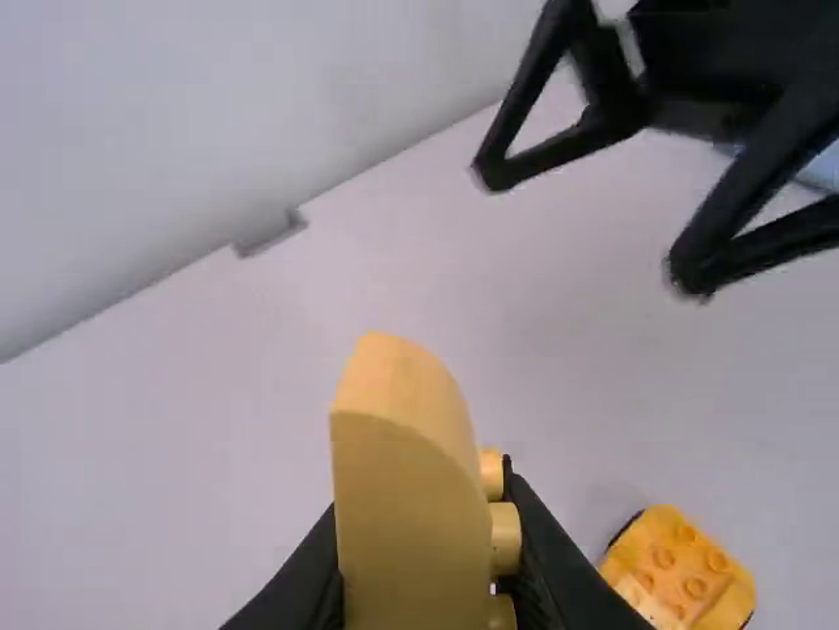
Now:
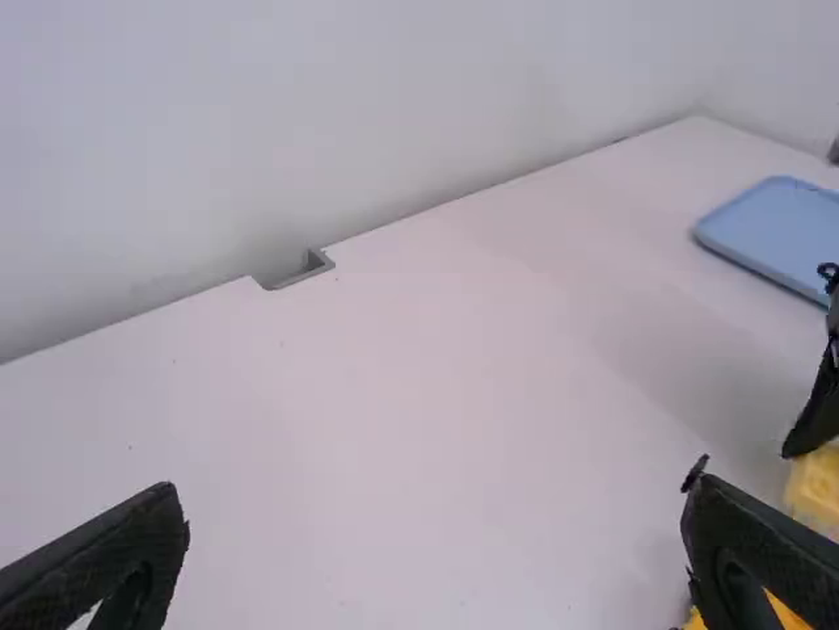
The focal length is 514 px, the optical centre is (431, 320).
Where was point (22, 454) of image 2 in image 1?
[35, 431]
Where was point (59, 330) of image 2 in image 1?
[68, 316]
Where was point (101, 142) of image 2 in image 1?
[49, 145]
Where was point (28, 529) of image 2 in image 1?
[38, 494]
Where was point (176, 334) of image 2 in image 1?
[160, 311]
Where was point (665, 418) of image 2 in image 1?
[628, 357]
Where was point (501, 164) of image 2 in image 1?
[491, 84]
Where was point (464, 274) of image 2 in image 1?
[436, 218]
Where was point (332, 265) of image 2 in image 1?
[305, 224]
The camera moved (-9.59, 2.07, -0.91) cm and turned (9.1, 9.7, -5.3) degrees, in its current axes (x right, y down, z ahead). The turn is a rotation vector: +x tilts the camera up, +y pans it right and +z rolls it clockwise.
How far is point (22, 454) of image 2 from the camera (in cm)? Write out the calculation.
Match in image 1: (35, 431)
Lens distortion: small
With the camera's turn undone = (35, 431) rotated by (-9.1, -9.7, 5.3) degrees = (-167, 497)
Shift in x = -167 - 22 = -189 px
Pixels from centre = -167 - 431 = -598 px
Depth = (focal length * move right - pixels from centre * move ahead) / shift = (514 * (-9.59) - (-598) * (-0.91)) / (-189) = (-4929.26 - 544.18) / (-189) = -5473.44 / (-189) = 29.0 cm
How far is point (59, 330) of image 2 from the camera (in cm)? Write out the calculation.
Match in image 1: (68, 316)
Lens distortion: small
With the camera's turn undone = (68, 316) rotated by (-9.1, -9.7, 5.3) degrees = (-87, 360)
Shift in x = -87 - 59 = -146 px
Pixels from centre = -87 - 431 = -518 px
Depth = (focal length * move right - pixels from centre * move ahead) / shift = (514 * (-9.59) - (-518) * (-0.91)) / (-146) = (-4929.26 - 471.38) / (-146) = -5400.64 / (-146) = 37.0 cm
